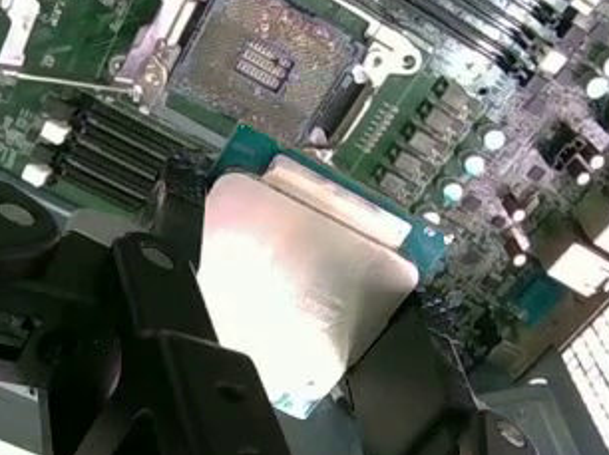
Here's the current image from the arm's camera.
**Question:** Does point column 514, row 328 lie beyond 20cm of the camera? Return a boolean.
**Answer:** True

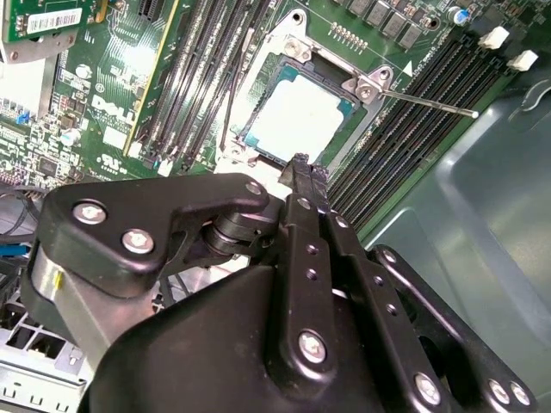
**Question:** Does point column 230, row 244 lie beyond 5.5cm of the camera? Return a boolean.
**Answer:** True

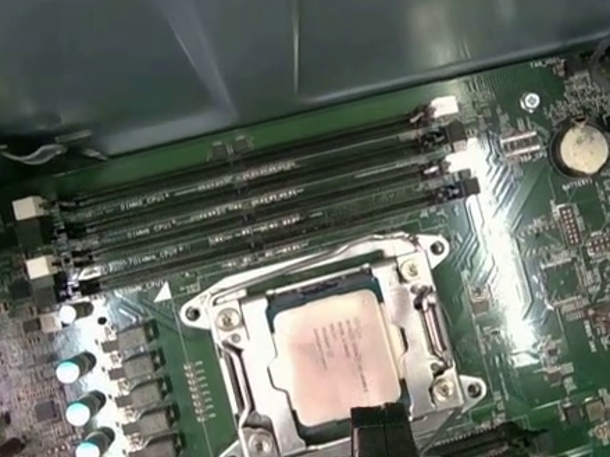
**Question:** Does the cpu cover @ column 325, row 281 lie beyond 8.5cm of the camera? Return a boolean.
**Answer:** True

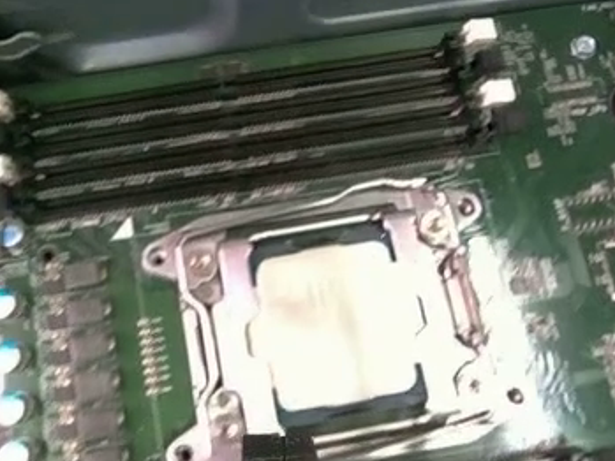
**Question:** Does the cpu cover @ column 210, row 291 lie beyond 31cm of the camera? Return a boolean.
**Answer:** False

